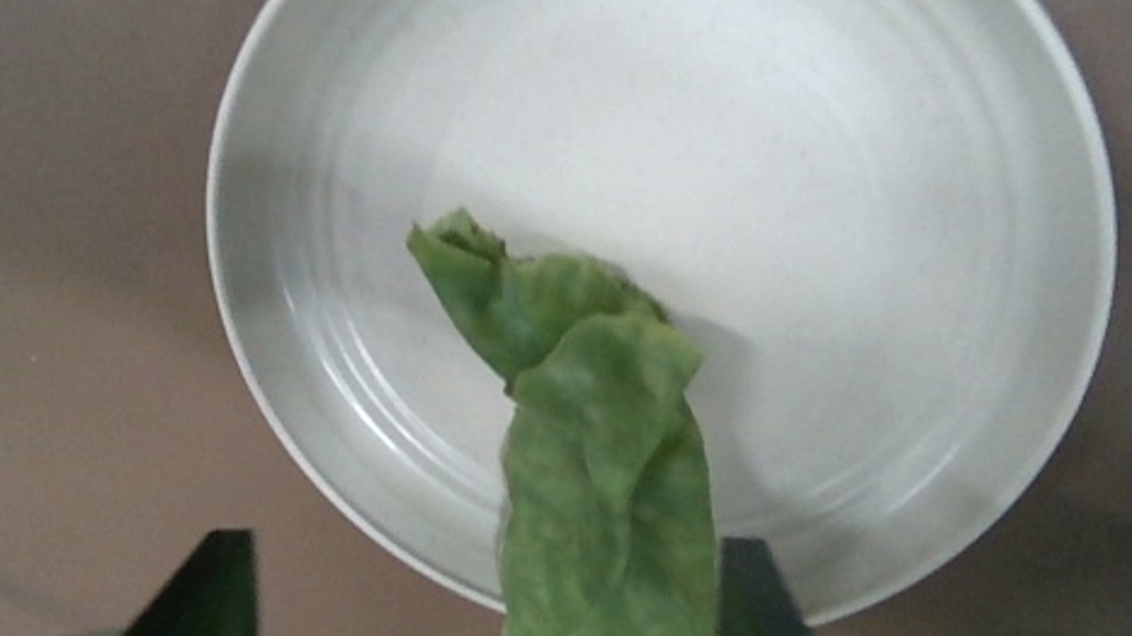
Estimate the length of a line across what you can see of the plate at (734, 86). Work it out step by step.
Real span ≈ 19.0 cm
Edges: (206, 189), (1116, 230)
Apparent span = √((1116 - 206)² + (230 - 189)²) = 911 px
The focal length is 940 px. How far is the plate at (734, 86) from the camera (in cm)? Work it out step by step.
Distance = focal length × real span / apparent span = 940 × 19.0 / 911 = 19.6 cm
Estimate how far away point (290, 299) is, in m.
0.23
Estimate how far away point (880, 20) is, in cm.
19.2
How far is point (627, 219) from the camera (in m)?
0.22
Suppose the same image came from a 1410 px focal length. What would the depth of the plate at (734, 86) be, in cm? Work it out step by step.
Distance = focal length × real span / apparent span = 1410 × 19.0 / 911 = 29.4 cm
